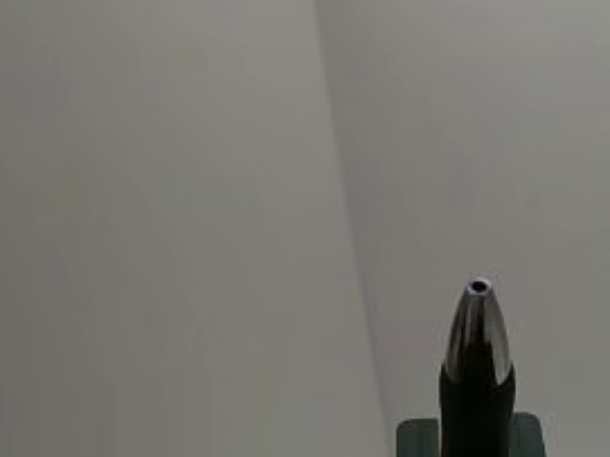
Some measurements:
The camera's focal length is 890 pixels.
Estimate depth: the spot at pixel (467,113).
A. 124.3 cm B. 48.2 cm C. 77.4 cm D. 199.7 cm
C
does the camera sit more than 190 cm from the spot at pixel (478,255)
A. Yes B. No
B
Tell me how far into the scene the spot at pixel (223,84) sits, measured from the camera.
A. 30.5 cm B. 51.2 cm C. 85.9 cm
C
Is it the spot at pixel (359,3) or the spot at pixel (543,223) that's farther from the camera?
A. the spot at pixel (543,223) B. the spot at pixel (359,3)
B
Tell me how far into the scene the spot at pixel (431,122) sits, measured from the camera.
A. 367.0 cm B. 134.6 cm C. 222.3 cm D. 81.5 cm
D
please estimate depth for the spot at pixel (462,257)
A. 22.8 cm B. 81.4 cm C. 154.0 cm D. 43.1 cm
B
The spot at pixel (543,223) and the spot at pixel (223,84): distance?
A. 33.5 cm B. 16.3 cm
A
